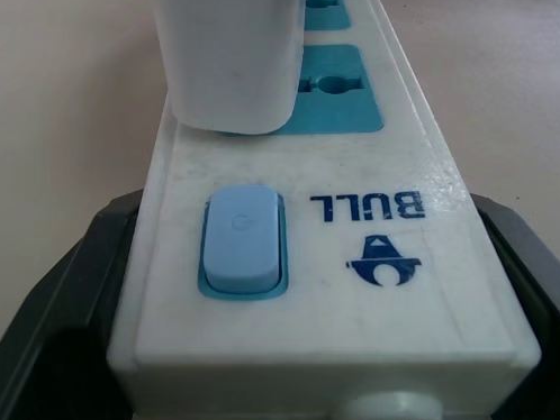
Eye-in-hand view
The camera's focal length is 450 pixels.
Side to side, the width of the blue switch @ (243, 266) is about 1.2 cm.
